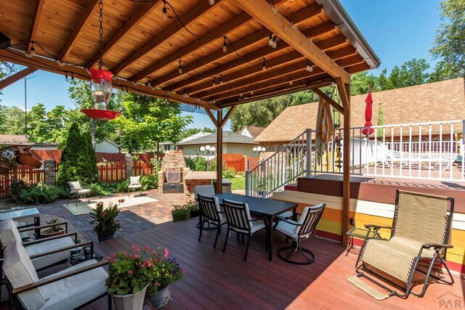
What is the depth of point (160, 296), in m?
2.29
